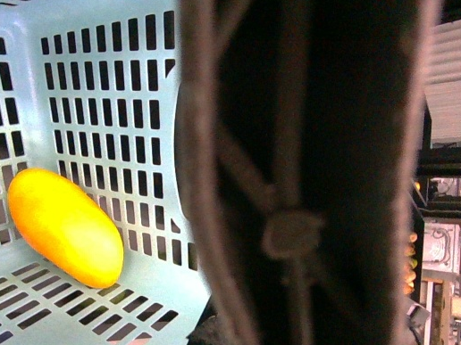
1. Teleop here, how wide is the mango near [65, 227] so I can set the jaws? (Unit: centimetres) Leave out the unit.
5.9
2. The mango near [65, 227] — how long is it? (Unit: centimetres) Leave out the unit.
12.1
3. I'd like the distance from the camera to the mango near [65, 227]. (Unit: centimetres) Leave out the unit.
27.3
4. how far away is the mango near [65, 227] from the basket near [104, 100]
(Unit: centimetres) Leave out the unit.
10.4
